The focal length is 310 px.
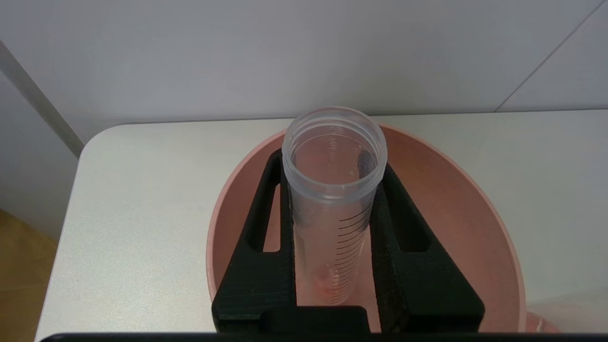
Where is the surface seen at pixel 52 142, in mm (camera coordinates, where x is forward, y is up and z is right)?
(252, 22, -206)

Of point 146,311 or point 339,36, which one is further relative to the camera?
point 339,36

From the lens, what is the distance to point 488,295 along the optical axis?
0.152 m

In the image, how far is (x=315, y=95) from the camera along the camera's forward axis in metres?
0.255

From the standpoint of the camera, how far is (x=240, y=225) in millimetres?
166

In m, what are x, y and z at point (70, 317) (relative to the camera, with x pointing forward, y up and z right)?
(0.178, -0.087, -0.135)

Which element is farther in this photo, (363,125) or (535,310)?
(535,310)

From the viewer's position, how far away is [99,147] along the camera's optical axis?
0.234 m

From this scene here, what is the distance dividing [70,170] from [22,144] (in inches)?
1.89

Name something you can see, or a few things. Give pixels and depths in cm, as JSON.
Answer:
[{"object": "tube", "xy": [332, 223], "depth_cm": 10.6}, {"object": "pink bowl", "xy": [451, 199], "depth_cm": 17.7}]

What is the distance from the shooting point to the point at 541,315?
0.217m

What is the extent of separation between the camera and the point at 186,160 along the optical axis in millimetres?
239

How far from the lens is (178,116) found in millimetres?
250

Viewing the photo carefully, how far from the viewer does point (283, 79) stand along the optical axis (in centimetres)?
23.4

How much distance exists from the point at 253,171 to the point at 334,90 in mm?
124

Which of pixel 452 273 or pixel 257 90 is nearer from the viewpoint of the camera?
pixel 452 273

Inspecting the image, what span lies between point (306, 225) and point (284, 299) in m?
0.047

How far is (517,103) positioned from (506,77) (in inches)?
2.29
